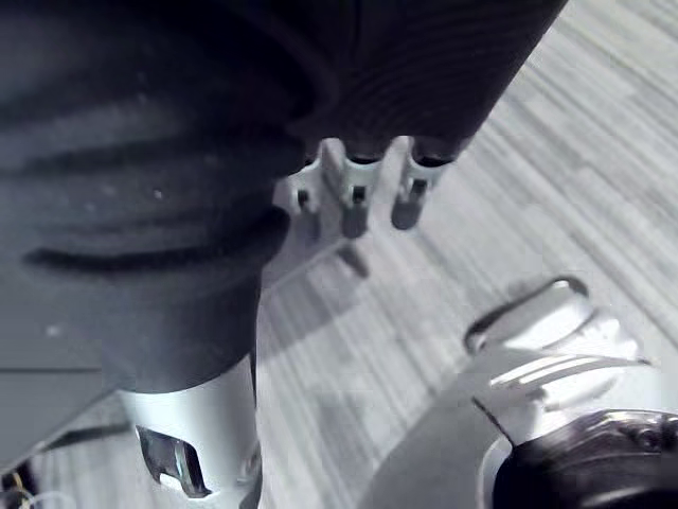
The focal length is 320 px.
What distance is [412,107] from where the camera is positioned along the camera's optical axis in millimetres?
88

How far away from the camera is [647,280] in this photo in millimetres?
497

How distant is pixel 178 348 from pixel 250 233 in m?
0.03

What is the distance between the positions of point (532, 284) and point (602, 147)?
0.28 m

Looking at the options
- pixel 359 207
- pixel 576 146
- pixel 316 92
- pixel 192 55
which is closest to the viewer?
pixel 192 55

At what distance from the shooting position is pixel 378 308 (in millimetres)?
640

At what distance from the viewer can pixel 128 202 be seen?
0.161ft

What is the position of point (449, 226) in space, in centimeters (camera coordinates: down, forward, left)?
(-8.3, 63.3, -23.6)

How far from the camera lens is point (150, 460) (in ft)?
0.28

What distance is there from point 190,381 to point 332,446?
2.027 feet

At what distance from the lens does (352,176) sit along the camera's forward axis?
0.468 ft

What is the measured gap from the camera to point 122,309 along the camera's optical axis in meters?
0.06

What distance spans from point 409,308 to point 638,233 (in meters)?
0.39

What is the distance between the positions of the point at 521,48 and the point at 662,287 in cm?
62.6

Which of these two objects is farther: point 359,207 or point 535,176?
point 535,176

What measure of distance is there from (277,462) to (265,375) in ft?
0.54

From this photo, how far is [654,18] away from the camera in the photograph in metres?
0.59

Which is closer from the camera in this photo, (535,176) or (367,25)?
(367,25)

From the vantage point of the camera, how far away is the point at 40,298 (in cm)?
5.3

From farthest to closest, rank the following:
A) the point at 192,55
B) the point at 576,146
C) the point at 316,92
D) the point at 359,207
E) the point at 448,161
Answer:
the point at 576,146
the point at 359,207
the point at 448,161
the point at 316,92
the point at 192,55

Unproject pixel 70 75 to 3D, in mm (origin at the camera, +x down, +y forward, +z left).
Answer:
(-24, 40, 32)

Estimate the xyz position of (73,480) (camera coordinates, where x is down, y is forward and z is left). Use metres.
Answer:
(0.536, 0.805, 0.648)

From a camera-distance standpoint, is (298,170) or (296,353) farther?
(296,353)
